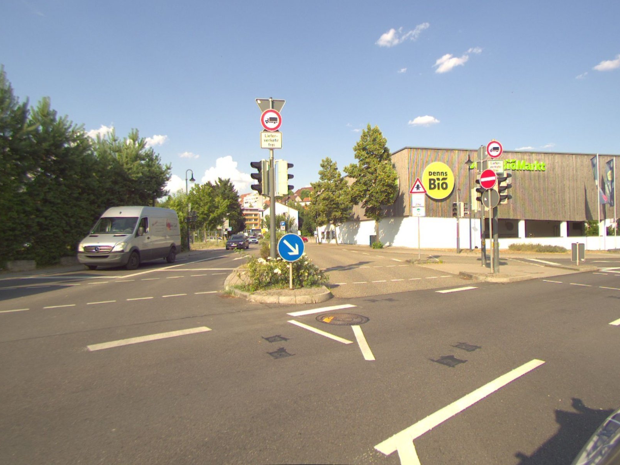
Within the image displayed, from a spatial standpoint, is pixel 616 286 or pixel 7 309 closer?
pixel 7 309

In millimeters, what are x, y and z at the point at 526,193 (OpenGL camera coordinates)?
(19149, 3332, -33946)

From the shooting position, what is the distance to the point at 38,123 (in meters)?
15.0

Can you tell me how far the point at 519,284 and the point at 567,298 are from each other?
2.04 m

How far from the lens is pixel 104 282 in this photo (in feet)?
35.4

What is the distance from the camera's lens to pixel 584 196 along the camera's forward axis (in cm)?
3529

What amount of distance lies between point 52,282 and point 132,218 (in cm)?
779

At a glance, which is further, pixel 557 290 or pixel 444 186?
pixel 444 186

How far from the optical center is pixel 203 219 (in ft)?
203

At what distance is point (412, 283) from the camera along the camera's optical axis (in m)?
10.7

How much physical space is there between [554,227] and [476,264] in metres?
32.3

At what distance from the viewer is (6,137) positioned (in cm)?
1393

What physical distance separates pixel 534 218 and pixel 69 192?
42.7 meters

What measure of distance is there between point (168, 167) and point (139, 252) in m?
11.2

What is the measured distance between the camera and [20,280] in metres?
11.6

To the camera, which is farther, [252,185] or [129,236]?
[129,236]

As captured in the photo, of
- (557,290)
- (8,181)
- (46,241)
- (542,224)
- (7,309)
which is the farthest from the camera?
(542,224)

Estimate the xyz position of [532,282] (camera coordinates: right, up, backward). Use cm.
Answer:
(646, -139, -1118)

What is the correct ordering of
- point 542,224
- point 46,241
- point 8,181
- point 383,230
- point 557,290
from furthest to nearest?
point 542,224 > point 383,230 > point 46,241 > point 8,181 > point 557,290

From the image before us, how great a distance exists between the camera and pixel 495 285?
10.3m

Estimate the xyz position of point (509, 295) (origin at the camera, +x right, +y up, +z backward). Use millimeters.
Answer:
(4666, -1405, -8999)

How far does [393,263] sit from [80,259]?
12.7m

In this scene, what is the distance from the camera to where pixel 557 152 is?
114 feet
